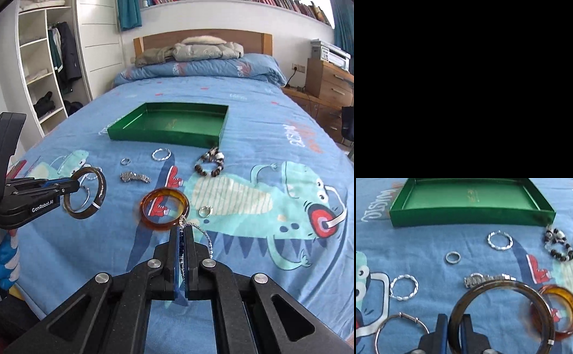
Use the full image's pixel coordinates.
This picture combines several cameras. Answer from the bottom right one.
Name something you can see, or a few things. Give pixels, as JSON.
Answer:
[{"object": "bangle", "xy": [501, 320]}]

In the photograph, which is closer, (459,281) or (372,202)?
(459,281)

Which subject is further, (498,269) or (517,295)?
(498,269)

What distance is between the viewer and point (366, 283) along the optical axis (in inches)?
9.39

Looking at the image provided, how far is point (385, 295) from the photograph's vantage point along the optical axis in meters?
0.23

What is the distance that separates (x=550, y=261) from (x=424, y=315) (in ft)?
0.66

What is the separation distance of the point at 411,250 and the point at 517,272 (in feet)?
0.54

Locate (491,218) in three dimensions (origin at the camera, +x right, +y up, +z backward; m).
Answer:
(0.047, 0.083, -0.306)

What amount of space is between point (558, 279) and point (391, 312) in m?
0.24

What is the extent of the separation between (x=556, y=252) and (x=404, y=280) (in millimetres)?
236

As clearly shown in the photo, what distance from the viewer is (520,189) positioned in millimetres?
424

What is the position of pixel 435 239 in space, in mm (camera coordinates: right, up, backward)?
(-47, 43, -290)

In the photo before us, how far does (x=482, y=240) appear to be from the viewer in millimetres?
287

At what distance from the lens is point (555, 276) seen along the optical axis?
0.810 ft

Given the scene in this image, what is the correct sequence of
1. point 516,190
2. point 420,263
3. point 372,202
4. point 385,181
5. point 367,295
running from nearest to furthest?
point 367,295, point 420,263, point 372,202, point 516,190, point 385,181

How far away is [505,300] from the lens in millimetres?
222

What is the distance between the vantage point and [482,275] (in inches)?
9.56

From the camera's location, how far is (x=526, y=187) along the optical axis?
16.55 inches
